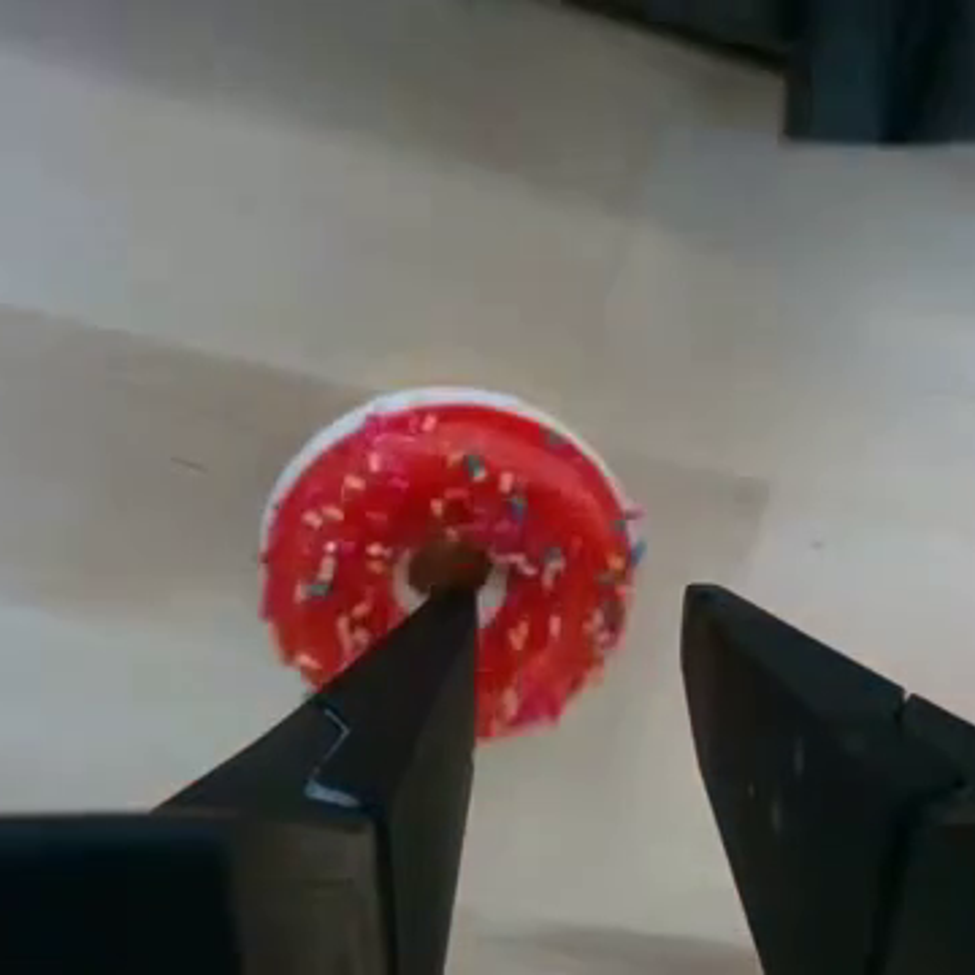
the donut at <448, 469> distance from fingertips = 3 centimeters
